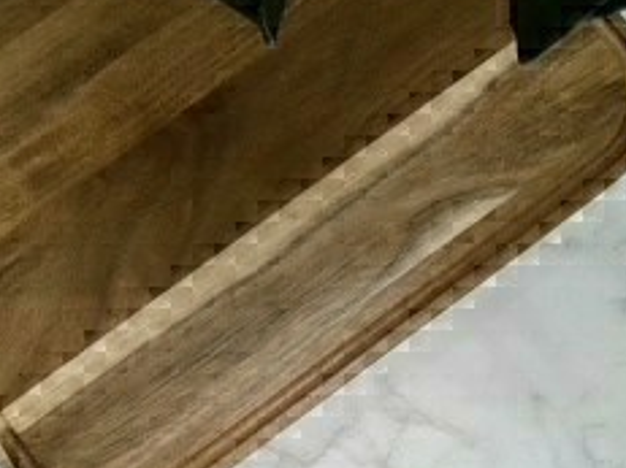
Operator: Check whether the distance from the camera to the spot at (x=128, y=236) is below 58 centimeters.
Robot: Yes.
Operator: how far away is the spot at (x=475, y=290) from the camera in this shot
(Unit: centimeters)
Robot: 44.3 centimeters.
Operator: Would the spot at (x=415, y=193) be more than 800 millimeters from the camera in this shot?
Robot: No.
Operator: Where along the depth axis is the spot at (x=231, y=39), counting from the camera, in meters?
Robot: 0.441 meters.
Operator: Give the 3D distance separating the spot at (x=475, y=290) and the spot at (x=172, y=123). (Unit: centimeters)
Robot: 18.0 centimeters.
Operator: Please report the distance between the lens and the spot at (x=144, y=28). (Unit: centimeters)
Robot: 44.1 centimeters.
